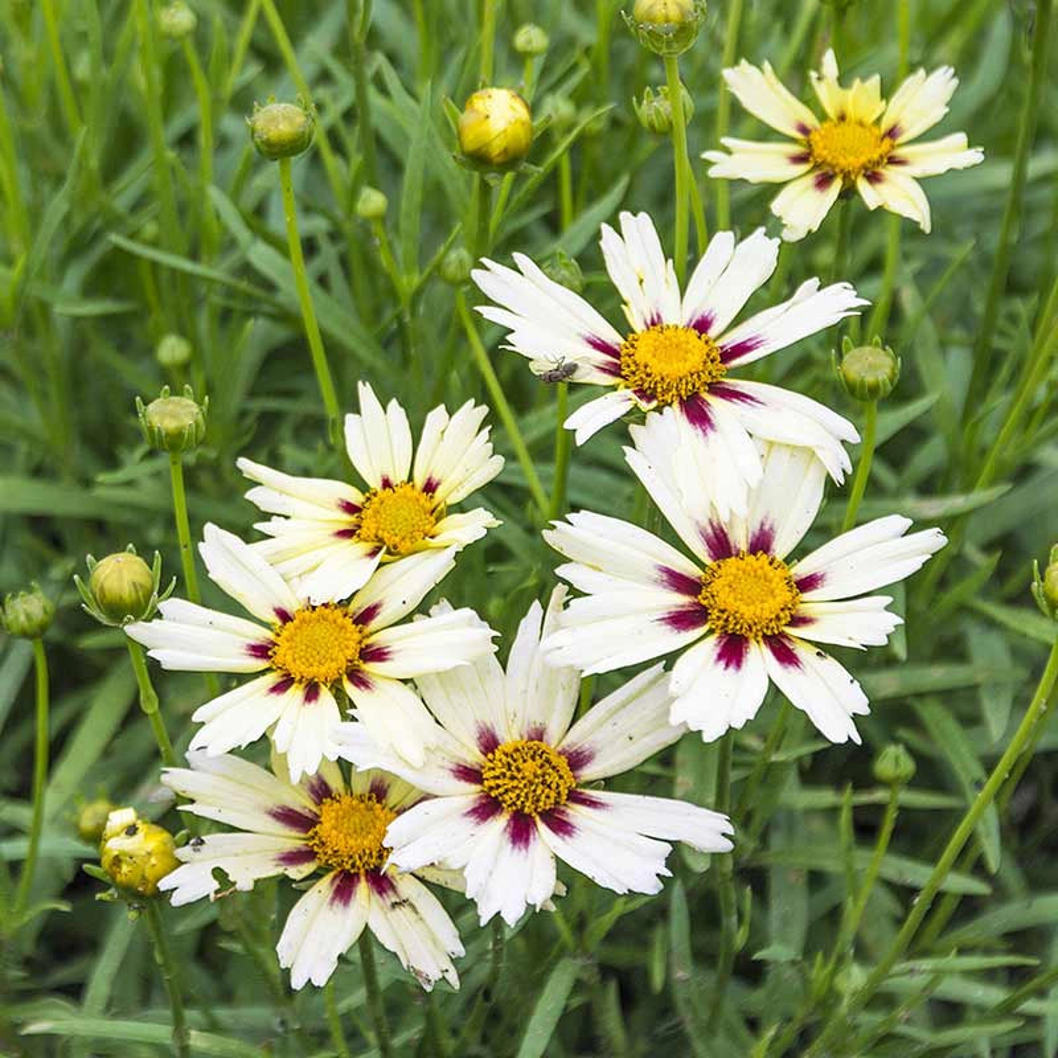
In this image, the depth of the cluster of flowers is roughly 327 mm.
From the viewpoint of this photo, the flower bud seen at (x=136, y=853) is 331 mm away.
Between the flower disc floret seen at (x=669, y=363) and point (x=70, y=647), the more distant from the lens is point (x=70, y=647).
The range from the camera to the thin flower stem seen at (x=36, y=776) is 369 mm.
From where the picture was taken, the coreopsis flower seen at (x=732, y=591) is about 332 mm away.
Along the camera's viewing axis, point (x=774, y=466) is 342 mm out.
The flower disc floret seen at (x=669, y=363) and the coreopsis flower seen at (x=732, y=591) sit about 34 mm from each other.
In this image, the depth of point (x=282, y=663) is roughly 334 mm.
